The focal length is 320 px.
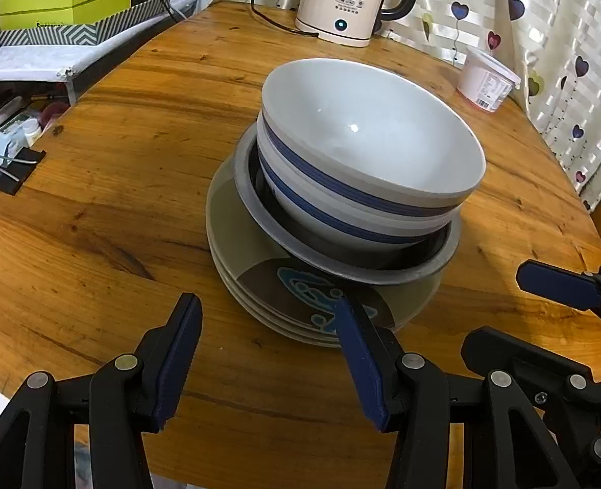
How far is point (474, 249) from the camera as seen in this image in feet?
0.81

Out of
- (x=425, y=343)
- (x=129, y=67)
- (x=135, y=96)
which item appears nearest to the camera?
(x=425, y=343)

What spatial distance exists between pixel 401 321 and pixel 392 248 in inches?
1.69

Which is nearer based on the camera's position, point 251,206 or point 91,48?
point 251,206

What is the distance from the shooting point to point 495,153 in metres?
0.37

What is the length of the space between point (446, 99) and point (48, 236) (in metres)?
0.54

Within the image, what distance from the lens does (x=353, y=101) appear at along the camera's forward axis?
169 mm

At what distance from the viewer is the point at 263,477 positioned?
0.12 m

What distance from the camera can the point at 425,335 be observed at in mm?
189

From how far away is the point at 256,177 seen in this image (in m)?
0.14

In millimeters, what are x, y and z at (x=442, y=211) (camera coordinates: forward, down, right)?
(116, -12, 57)

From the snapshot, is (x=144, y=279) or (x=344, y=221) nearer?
(x=344, y=221)

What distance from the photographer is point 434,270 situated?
13.5 cm

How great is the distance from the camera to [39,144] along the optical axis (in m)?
0.20

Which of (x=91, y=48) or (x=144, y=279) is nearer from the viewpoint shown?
(x=144, y=279)

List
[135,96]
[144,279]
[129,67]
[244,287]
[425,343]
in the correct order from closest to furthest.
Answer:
[244,287], [144,279], [425,343], [135,96], [129,67]

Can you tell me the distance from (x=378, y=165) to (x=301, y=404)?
137mm

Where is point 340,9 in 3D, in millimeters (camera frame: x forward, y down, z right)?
(407, -381, 78)

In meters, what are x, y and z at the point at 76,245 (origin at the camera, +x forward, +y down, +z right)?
(0.163, 0.003, -0.142)

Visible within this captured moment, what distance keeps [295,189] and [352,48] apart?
471mm

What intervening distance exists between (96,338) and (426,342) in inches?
7.75

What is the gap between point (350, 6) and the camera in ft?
1.32

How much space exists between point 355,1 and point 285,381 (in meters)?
0.53
